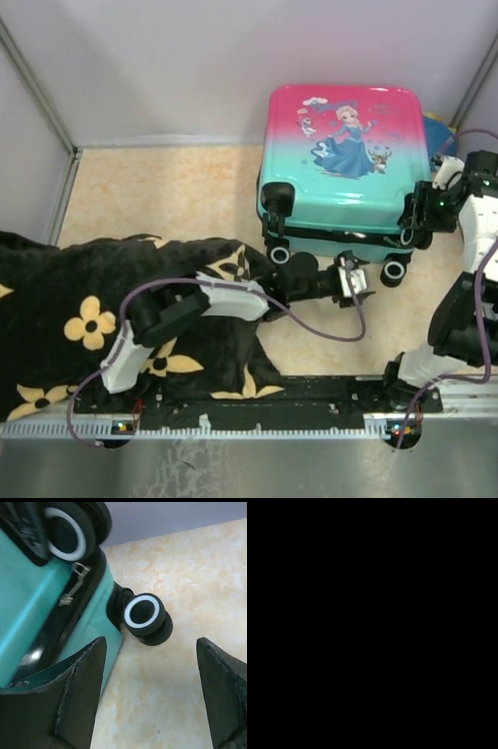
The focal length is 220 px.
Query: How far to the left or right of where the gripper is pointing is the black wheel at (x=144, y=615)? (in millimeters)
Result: left: 8 mm
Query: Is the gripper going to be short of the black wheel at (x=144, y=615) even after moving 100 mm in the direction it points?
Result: no
